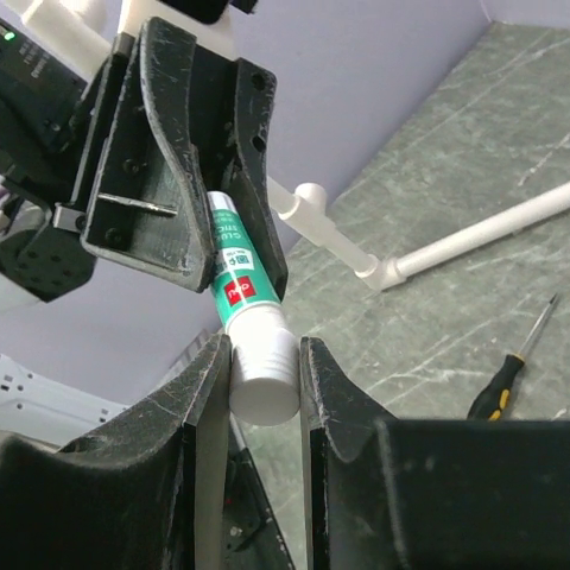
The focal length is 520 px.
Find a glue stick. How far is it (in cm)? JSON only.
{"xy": [265, 344], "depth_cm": 14.3}
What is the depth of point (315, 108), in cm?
79.7
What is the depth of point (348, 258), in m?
0.628
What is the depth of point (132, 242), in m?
0.215
